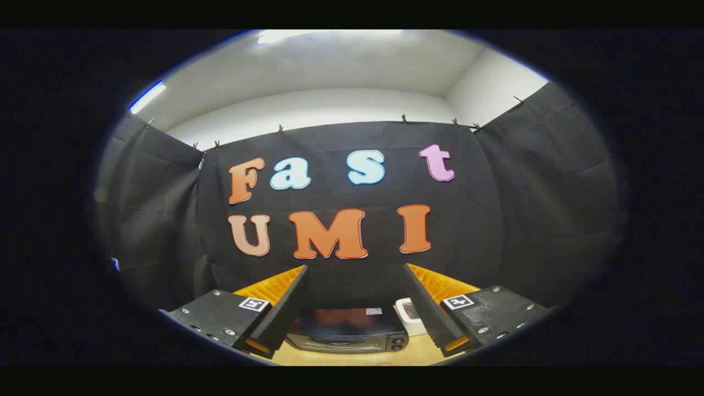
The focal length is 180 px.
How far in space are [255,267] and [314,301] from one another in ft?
1.384

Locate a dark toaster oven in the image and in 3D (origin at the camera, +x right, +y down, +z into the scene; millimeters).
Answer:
(346, 330), at (-41, 572, 549)

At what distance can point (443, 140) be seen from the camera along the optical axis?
102.3 cm

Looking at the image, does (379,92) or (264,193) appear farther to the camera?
(379,92)

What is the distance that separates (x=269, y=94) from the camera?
173.8 centimetres

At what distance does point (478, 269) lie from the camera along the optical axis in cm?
85.3

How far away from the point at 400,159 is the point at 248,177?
0.952m

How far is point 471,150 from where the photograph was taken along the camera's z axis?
1009 millimetres

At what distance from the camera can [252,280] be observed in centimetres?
88.1

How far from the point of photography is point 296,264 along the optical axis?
0.893 metres

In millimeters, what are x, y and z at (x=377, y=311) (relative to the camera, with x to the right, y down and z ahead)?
(101, 585, 718)

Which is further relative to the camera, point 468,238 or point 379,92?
point 379,92

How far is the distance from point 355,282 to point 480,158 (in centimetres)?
122.8

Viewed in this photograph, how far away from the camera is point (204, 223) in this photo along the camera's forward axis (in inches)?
36.74

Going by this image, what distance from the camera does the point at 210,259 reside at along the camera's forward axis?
0.887 metres

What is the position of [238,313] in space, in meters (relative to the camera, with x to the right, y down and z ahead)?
(-0.062, 0.065, 0.061)

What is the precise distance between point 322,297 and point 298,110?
2088 millimetres

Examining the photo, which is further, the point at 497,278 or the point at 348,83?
the point at 348,83

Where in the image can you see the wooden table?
(352,357)
